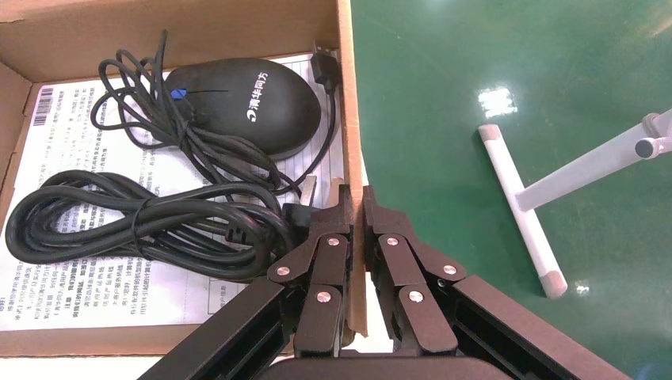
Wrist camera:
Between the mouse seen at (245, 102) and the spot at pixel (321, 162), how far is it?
2.5 inches
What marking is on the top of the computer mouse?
It has a white logo with white Chinese characters.
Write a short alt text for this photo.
A robot gripper holds the edge of a cardboard box with a computer mouse and coiled cables inside.
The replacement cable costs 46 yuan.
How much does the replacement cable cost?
The replacement cable costs 46 yuan.
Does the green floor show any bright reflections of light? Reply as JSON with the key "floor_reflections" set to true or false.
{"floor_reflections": true}
